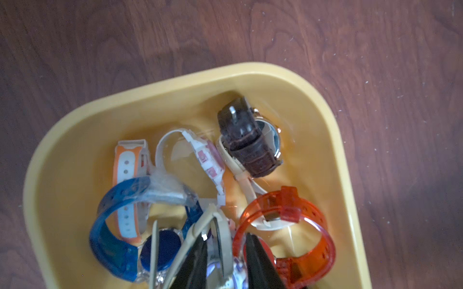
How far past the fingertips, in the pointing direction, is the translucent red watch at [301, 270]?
0.9 centimeters.
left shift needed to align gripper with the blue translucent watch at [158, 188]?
Yes.
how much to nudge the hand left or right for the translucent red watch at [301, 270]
Right: 5.6 centimeters.
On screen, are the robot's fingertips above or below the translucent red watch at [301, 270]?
Above.
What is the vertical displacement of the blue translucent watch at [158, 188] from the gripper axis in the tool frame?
Up: 2.1 centimeters.
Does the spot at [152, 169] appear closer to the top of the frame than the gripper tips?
Yes.
